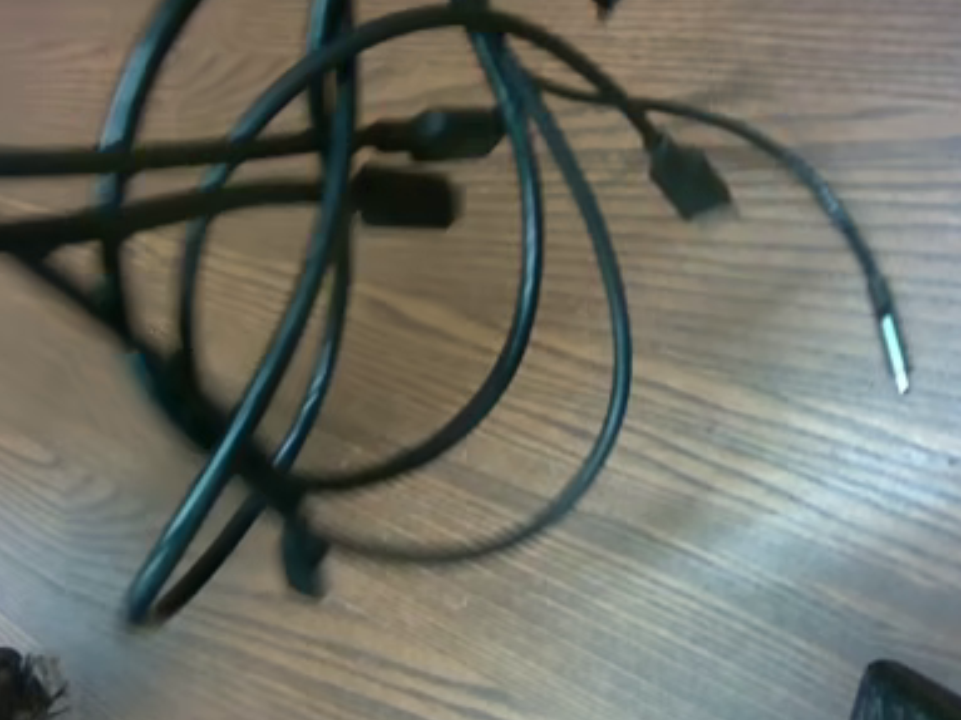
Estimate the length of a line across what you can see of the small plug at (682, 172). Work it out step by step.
Actual size ≈ 3.9 cm
Endpoints: (658, 141), (712, 210)
Size in pixels = √((712 - 658)² + (210 - 141)²) = 88 px
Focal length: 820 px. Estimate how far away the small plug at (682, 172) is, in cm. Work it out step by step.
Distance = focal length × actual size / size in pixels = 820 × 3.9 / 88 = 36.3 cm
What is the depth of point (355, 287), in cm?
43.9
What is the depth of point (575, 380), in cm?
36.9
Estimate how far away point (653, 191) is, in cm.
36.0
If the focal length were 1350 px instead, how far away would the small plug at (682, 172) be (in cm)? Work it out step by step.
Distance = focal length × actual size / size in pixels = 1350 × 3.9 / 88 = 59.8 cm
